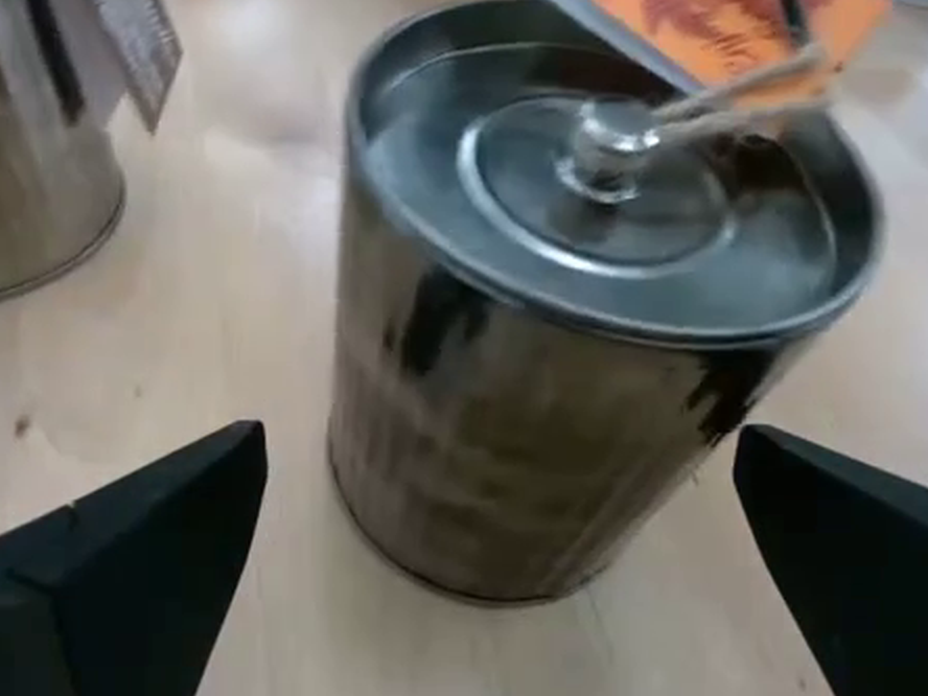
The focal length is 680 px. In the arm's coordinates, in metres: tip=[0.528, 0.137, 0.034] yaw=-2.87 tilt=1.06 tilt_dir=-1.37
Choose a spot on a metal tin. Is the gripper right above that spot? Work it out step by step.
Metal tin: pixel (571, 329)
Spot straight below the gripper: (511, 451)
Offset right in the image ~ -0.003 m
Offset up in the image ~ -0.010 m (measured in the arm's xy plane; from this camera angle, the point appears above the landing spot)
Image right, in the arm's axes = (cos(yaw), sin(yaw)) = (cos(-2.87), sin(-2.87)) = (-0.963, -0.268)
Image up, in the arm's axes = (-sin(yaw), cos(yaw)) = (0.268, -0.963)
Move = offset right * image right + offset up * image up = -0.003 * (-0.963, -0.268) + (-0.010) * (0.268, -0.963) = (0.000, 0.010) m
Goal = tip + move = (0.528, 0.137) + (0.000, 0.010) = (0.528, 0.147) m
Distance to move = sqrt(0.000**2 + 0.010**2) = 0.010 m
Lined up (within 0.02 m)? 0.010 < 0.02, so yes
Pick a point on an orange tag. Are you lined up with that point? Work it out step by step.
Orange tag: pixel (703, 9)
Spot straight below the gripper: (511, 451)
Offset right in the image ~ 0.023 m
Offset up in the image ~ 0.049 m
Image right, in the arm's axes = (cos(yaw), sin(yaw)) = (cos(-2.87), sin(-2.87)) = (-0.963, -0.268)
Image up, in the arm's axes = (-sin(yaw), cos(yaw)) = (0.268, -0.963)
Move = offset right * image right + offset up * image up = 0.023 * (-0.963, -0.268) + 0.049 * (0.268, -0.963) = (-0.009, -0.053) m
Goal = tip + move = (0.528, 0.137) + (-0.009, -0.053) = (0.519, 0.084) m
Distance to move = sqrt((-0.009)**2 + (-0.053)**2) = 0.054 m
Lined up (within 0.02 m)? 0.054 >= 0.02, so no
